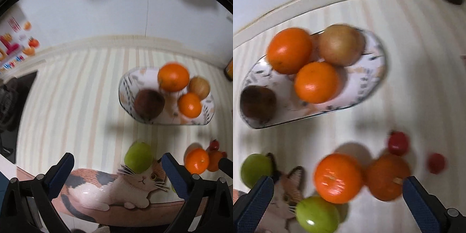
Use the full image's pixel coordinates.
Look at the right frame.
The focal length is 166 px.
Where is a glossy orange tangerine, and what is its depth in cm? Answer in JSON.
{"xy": [338, 178], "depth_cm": 18.2}
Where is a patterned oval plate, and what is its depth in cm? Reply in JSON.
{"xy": [373, 67], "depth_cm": 22.4}
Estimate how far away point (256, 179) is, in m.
0.229
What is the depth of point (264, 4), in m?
0.284
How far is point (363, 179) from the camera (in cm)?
19.1
